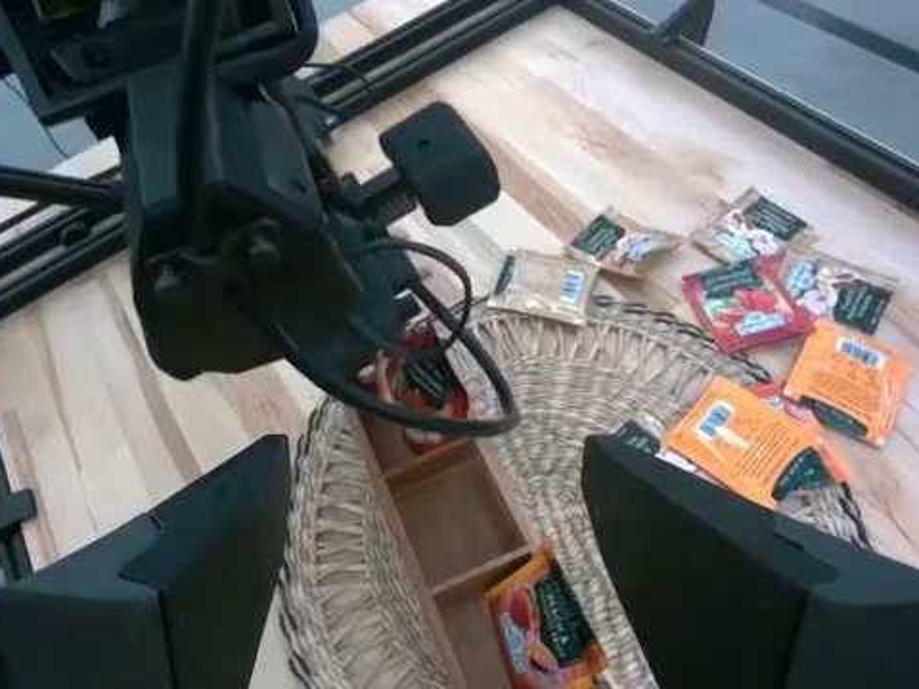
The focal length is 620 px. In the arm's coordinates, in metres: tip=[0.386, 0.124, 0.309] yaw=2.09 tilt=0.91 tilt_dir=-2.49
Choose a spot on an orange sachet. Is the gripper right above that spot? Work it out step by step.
Orange sachet: at (849, 376)
Where the gripper would land: (483, 639)
Gap right in the image ≈ 0.261 m
Gap up in the image ≈ 0.158 m
Image right, in the arm's axes = (cos(yaw), sin(yaw)) = (cos(2.09), sin(2.09)) = (-0.496, 0.868)
Image up, in the arm's axes = (-sin(yaw), cos(yaw)) = (-0.868, -0.496)
Move = gap right * image right + gap up * image up = 0.261 * (-0.496, 0.868) + 0.158 * (-0.868, -0.496) = (-0.267, 0.148) m
Target = tip + move = (0.386, 0.124) + (-0.267, 0.148) = (0.119, 0.272) m
Length of the move = sqrt((-0.267)^2 + 0.148^2) = 0.305 m
Lined up (within 0.02 m)? 0.305 >= 0.02, so no
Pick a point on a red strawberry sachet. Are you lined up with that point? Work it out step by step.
Red strawberry sachet: at (751, 316)
Where the gripper would land: (483, 639)
Gap right in the image ≈ 0.214 m
Gap up in the image ≈ 0.214 m
Image right, in the arm's axes = (cos(yaw), sin(yaw)) = (cos(2.09), sin(2.09)) = (-0.496, 0.868)
Image up, in the arm's axes = (-sin(yaw), cos(yaw)) = (-0.868, -0.496)
Move = gap right * image right + gap up * image up = 0.214 * (-0.496, 0.868) + 0.214 * (-0.868, -0.496) = (-0.292, 0.080) m
Target = tip + move = (0.386, 0.124) + (-0.292, 0.080) = (0.094, 0.204) m
Length of the move = sqrt((-0.292)^2 + 0.080^2) = 0.303 m
Lined up (within 0.02 m)? 0.303 >= 0.02, so no
